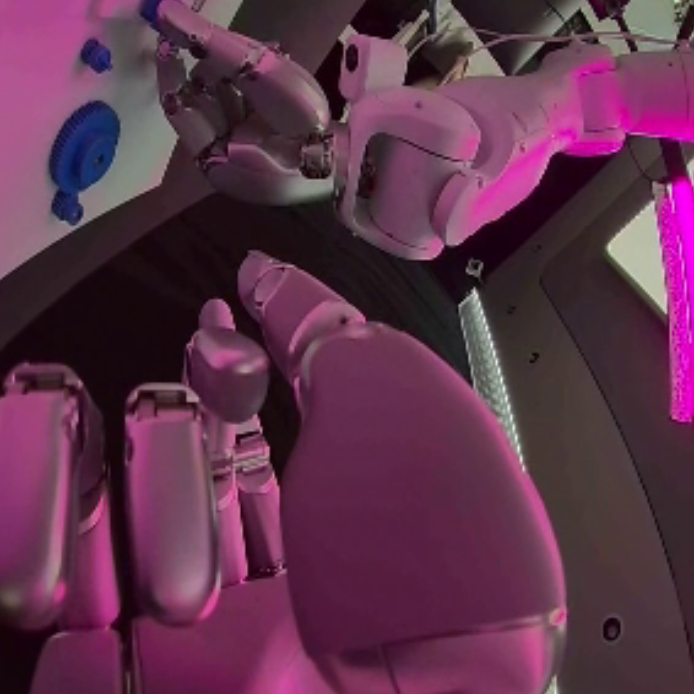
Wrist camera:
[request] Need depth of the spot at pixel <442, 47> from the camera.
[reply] Seen from the camera, the spot at pixel <442, 47> lies at a depth of 151 cm.
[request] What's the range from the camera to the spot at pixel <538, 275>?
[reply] Looking through the camera, the spot at pixel <538, 275> is about 250 cm away.
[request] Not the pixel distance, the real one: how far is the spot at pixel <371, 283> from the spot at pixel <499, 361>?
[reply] The real-world distance between the spot at pixel <371, 283> and the spot at pixel <499, 361> is approximately 110 cm.
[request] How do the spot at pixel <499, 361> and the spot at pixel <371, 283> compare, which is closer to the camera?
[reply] Depth-wise, of the spot at pixel <499, 361> and the spot at pixel <371, 283>, the nearer is the spot at pixel <371, 283>.
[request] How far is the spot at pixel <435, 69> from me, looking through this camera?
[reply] The range from the camera to the spot at pixel <435, 69> is 158 cm.
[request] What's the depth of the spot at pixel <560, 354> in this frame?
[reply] The depth of the spot at pixel <560, 354> is 192 cm.
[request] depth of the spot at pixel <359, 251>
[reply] From the lens, the spot at pixel <359, 251> is about 210 cm away.
